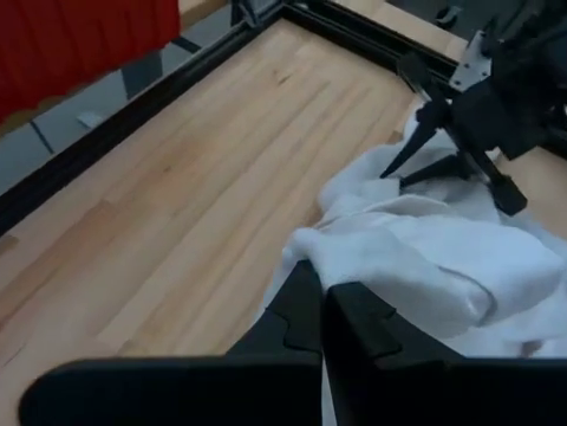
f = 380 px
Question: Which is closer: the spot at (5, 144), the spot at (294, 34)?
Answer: It looks like the spot at (5, 144) is nearer.

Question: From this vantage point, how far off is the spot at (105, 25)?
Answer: About 0.392 m.

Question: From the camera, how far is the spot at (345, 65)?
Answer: 0.575 m, roughly.

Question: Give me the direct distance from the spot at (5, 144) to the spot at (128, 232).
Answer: Approximately 0.163 m.

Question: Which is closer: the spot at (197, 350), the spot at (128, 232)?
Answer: The spot at (197, 350) sits closer.

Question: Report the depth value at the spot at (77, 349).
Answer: 0.306 m.

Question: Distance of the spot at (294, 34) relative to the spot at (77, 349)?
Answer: Best guess: 0.516 m.

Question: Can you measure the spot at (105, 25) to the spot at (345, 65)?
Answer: I'd say 0.331 m.

